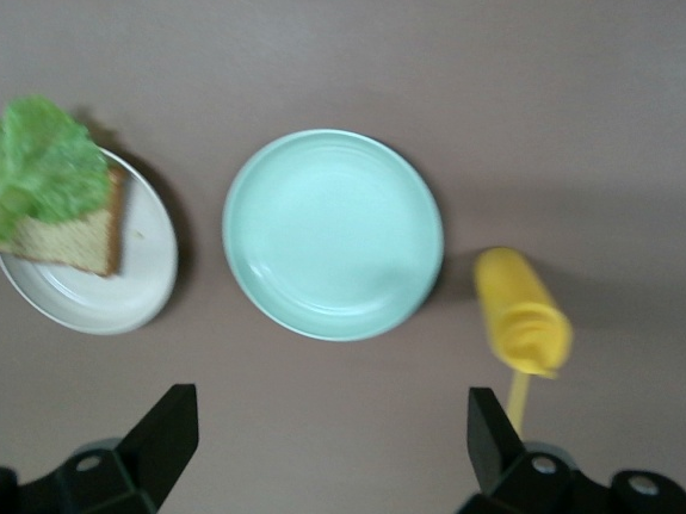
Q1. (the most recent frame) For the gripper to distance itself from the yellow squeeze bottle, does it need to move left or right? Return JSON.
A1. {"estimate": "left"}

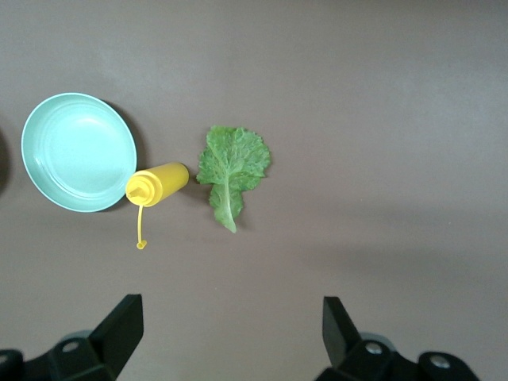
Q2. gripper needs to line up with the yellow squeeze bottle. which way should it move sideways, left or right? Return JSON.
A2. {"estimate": "left"}

